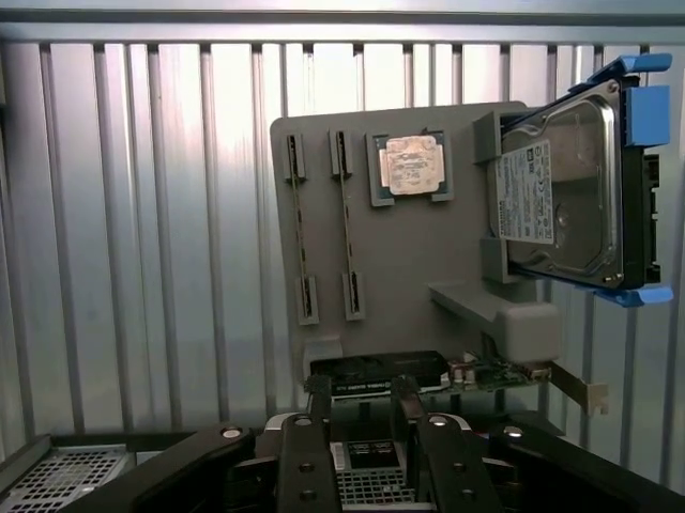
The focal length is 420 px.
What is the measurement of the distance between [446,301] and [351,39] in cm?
21.9

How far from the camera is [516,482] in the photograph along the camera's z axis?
93 mm

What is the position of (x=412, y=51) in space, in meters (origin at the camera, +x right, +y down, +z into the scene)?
(0.058, -0.171, 0.340)

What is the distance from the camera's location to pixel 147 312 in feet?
1.119

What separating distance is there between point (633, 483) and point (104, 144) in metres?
0.372

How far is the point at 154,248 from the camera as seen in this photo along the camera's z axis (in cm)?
33.7

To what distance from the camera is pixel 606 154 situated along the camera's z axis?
19.9cm

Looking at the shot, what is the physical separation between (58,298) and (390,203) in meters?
0.276

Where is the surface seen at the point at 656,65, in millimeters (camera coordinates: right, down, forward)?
(138, -86, 183)

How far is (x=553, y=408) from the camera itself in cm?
37.2

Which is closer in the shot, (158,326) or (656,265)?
(656,265)

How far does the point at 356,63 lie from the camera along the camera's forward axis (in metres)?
0.338

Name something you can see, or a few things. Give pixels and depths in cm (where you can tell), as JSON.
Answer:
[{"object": "square silver processor", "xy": [412, 162], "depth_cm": 32.2}, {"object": "upright expansion card", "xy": [384, 374]}, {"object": "grey parts holder", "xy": [407, 257], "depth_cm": 34.2}]

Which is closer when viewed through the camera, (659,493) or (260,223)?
(659,493)

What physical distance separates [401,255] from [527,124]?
0.429 feet

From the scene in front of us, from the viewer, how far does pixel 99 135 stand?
12.87 inches

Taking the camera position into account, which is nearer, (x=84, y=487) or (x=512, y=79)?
(x=84, y=487)

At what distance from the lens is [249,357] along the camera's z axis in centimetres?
34.9
